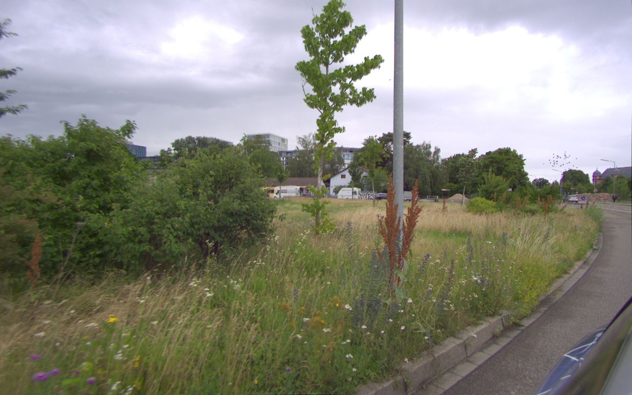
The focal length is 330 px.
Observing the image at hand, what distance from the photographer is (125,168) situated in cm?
528

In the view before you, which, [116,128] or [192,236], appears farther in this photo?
[116,128]

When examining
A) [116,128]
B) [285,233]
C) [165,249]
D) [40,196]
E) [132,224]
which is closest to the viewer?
[40,196]

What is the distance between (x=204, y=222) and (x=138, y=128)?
2.31 metres

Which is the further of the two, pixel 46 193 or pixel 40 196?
pixel 46 193

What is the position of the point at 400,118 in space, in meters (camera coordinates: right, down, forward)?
(1.22, -1.01, 4.54)

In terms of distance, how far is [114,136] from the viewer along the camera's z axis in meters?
5.44

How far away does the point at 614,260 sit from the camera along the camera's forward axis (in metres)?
7.89

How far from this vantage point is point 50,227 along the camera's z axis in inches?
166

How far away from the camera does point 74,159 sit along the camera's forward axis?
4475 millimetres

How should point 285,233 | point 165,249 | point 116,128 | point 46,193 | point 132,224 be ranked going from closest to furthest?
point 132,224 < point 46,193 < point 116,128 < point 165,249 < point 285,233

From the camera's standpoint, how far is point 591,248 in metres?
9.10

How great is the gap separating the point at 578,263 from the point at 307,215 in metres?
12.1

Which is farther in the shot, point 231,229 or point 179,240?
point 231,229

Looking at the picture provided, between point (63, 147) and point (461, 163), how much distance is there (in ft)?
109

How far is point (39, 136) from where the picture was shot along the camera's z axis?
4906 millimetres

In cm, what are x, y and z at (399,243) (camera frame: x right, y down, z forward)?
(207, 113, 772)

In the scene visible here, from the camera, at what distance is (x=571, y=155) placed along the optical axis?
136 ft

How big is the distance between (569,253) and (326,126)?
250 inches

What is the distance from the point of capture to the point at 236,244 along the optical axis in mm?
6754

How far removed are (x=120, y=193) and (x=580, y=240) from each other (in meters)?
10.4

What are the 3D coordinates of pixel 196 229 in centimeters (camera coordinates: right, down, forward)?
(-192, 57, 543)

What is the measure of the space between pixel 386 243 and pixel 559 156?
161 ft
